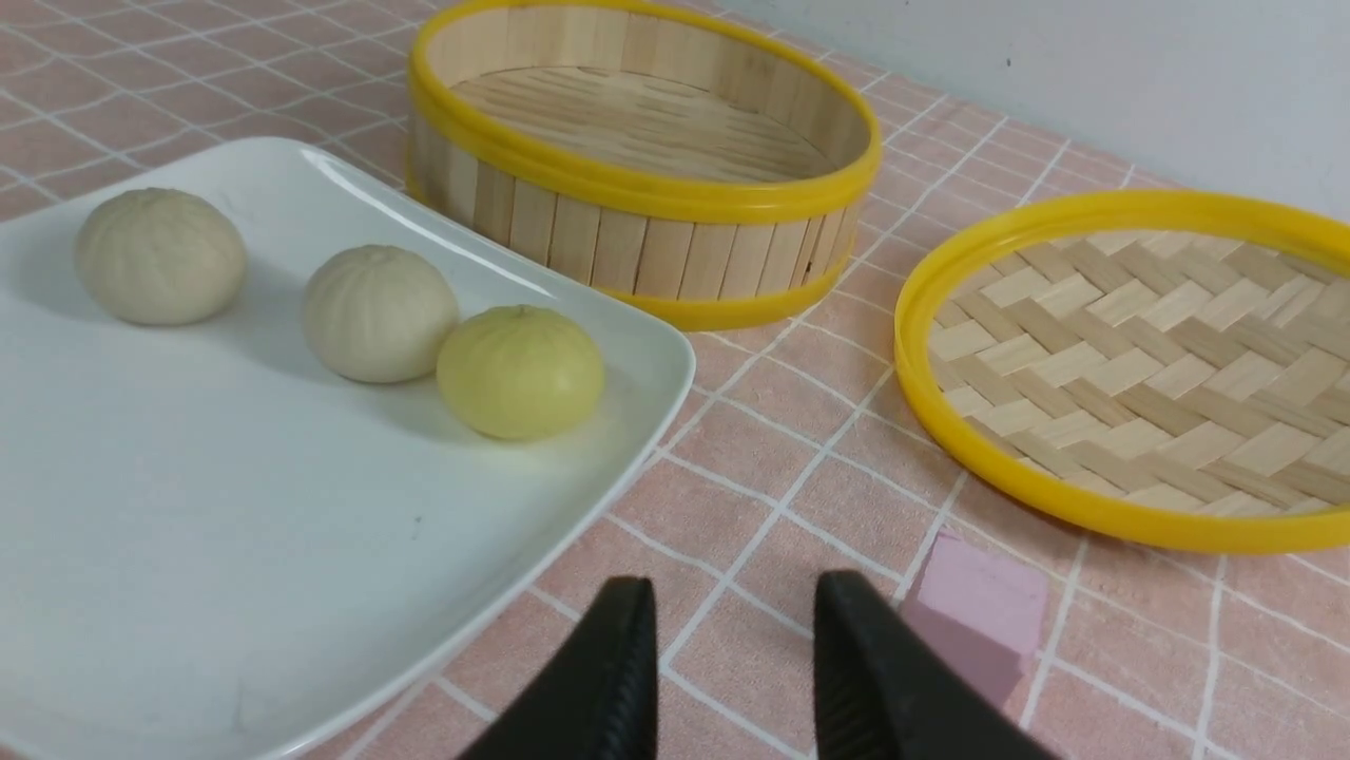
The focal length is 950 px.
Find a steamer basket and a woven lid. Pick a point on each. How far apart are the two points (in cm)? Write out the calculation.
Steamer basket: pixel (644, 243), depth ~ 38.6 cm
Woven lid: pixel (1140, 358), depth ~ 41.9 cm
Difference in the image plane ~ 21.9 cm
Depth difference = 41.9 - 38.6 = 3.3 cm
Total distance = sqrt(difference in the image plane**2 + depth difference**2) = sqrt(21.9**2 + 3.3**2) = 22.1 cm
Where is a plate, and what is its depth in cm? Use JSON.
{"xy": [211, 507], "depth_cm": 28.9}
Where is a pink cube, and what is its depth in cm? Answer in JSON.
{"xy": [987, 612], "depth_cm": 26.6}
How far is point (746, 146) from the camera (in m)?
0.515
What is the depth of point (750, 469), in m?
0.348
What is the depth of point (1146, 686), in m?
0.298
